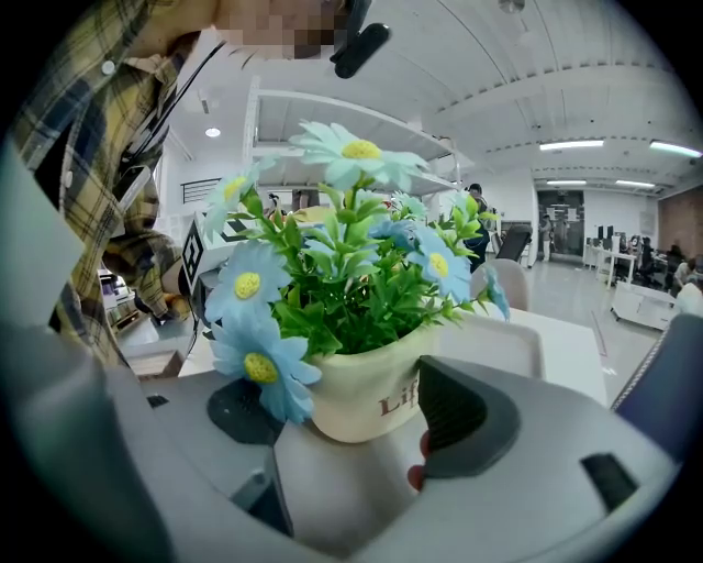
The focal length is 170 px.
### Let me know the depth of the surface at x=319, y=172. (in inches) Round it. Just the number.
43

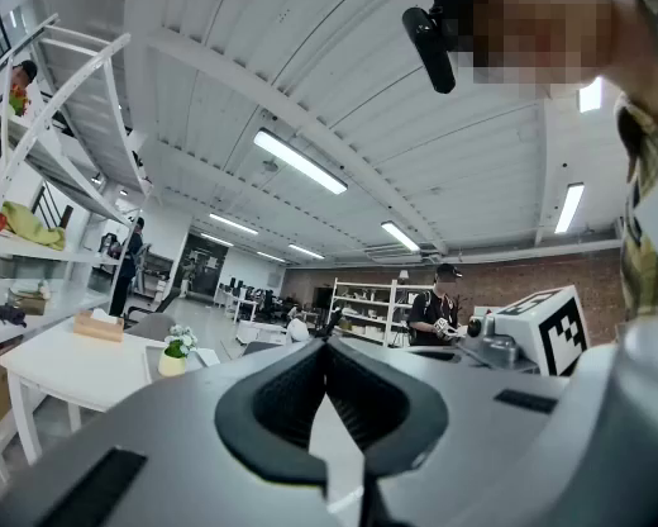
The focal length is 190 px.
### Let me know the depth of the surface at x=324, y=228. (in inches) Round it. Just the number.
177

